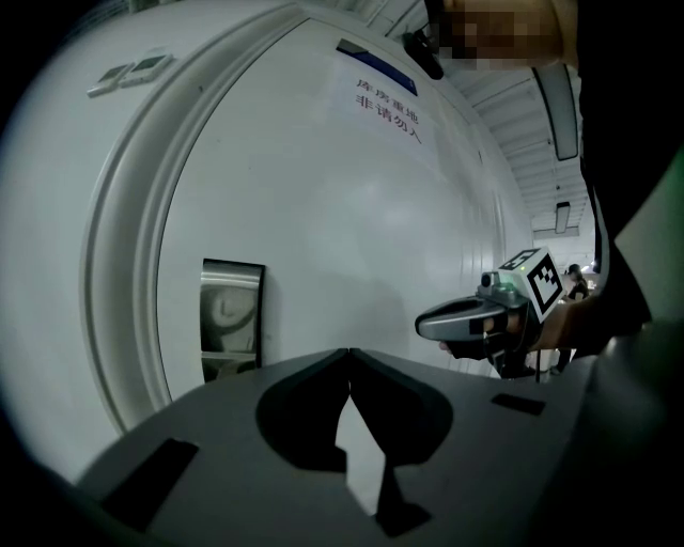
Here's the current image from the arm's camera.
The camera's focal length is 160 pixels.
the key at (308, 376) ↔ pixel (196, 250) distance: not in view
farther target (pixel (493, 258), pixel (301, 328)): pixel (493, 258)
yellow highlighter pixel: not in frame
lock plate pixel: (231, 321)
